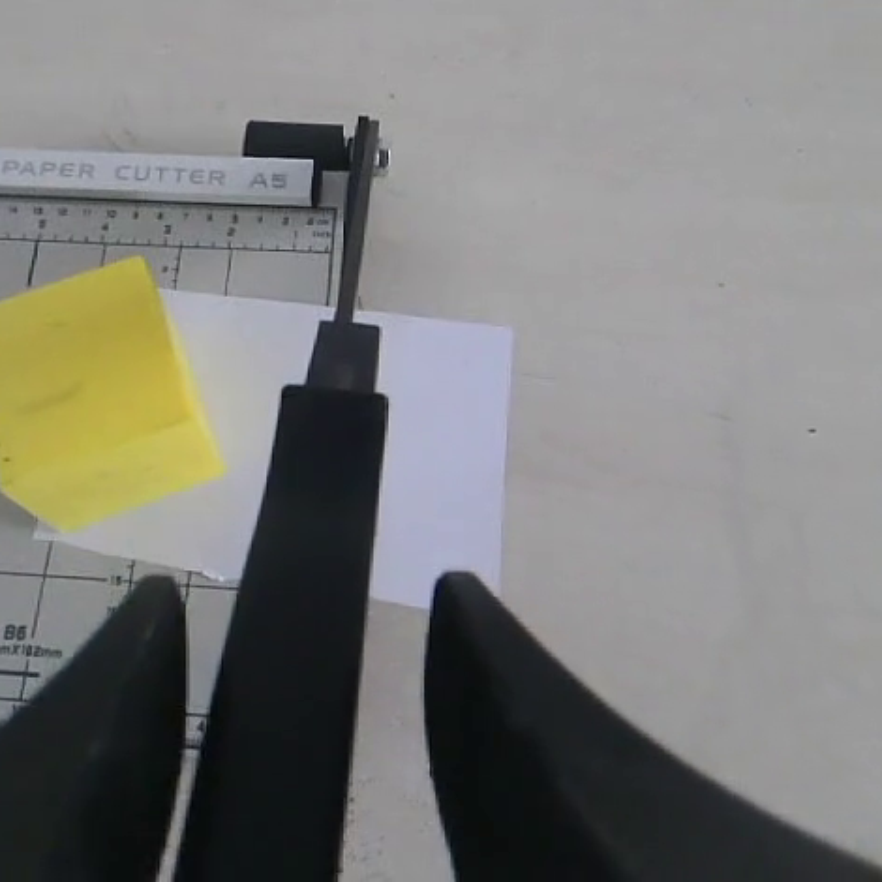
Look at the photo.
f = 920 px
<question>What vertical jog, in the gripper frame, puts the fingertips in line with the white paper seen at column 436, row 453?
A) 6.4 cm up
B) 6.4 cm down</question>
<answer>B</answer>
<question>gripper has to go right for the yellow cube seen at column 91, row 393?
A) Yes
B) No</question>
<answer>B</answer>
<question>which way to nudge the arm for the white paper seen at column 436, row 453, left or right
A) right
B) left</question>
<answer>A</answer>
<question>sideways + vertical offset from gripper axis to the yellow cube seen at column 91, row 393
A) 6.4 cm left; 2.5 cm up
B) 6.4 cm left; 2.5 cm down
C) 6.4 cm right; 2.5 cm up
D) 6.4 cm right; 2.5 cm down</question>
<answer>B</answer>
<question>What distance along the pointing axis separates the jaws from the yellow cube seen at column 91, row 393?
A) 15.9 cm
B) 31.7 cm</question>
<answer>A</answer>
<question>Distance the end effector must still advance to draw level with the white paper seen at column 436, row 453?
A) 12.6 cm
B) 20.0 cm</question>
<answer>B</answer>
